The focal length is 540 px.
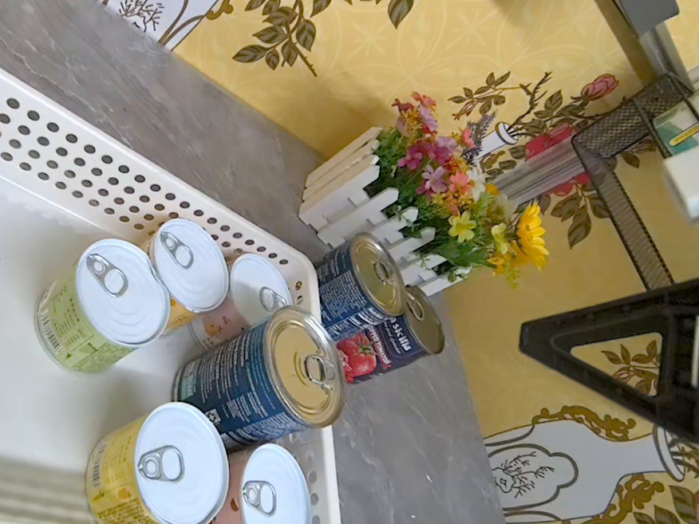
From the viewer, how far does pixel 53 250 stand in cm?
37.4

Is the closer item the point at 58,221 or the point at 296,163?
the point at 58,221

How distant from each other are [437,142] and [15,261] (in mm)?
464

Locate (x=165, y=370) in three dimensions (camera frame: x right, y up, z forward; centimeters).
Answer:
(-15.3, -8.5, 42.2)

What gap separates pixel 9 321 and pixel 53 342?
0.03 meters

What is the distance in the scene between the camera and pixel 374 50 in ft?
2.41

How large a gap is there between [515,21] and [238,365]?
1.924 feet

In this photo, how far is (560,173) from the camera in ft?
3.20

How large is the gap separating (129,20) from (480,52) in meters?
0.46

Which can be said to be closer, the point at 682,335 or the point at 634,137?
the point at 682,335

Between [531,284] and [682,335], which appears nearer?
[682,335]

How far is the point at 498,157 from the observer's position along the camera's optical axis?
38.20 inches

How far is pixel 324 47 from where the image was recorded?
0.71 meters

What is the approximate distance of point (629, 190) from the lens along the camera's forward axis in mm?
917

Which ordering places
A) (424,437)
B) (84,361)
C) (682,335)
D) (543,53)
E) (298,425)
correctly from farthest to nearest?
(543,53) → (424,437) → (298,425) → (84,361) → (682,335)

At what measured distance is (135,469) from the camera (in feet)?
0.99

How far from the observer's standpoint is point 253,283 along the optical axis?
46.4cm

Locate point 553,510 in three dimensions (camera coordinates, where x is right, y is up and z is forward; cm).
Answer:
(27.5, -33.2, 85.3)

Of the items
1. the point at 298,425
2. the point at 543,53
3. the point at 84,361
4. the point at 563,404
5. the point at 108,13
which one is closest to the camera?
the point at 84,361

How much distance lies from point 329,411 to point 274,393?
0.05 m

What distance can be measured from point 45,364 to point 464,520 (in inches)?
22.42

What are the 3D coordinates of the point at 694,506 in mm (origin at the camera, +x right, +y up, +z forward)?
(402, -281, 773)

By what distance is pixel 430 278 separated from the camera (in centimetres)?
74.9
